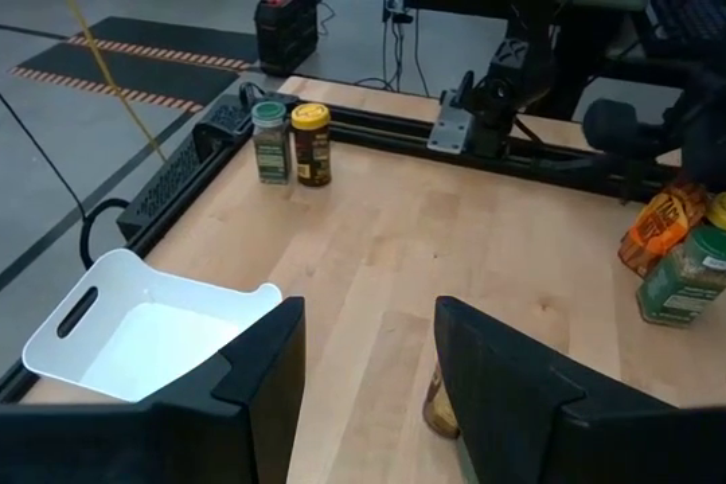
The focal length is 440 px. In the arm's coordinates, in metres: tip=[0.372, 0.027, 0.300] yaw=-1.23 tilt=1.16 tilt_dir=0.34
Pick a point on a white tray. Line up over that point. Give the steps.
White tray: at (160, 320)
Going straight down, the gripper lands: below the image
Offset right in the image: about -0.191 m
Offset up in the image: about 0.218 m
Image right, in the arm's axes = (cos(yaw), sin(yaw)) = (cos(-1.23), sin(-1.23)) = (0.334, -0.942)
Image up, in the arm's axes = (-sin(yaw), cos(yaw)) = (0.942, 0.334)
Move = offset right * image right + offset up * image up = -0.191 * (0.334, -0.942) + 0.218 * (0.942, 0.334) = (0.142, 0.253) m
Target = tip + move = (0.372, 0.027) + (0.142, 0.253) = (0.514, 0.280) m
Length of the move = sqrt(0.142^2 + 0.253^2) = 0.290 m
Already lined up (within 0.02 m)? 0.290 >= 0.02, so no
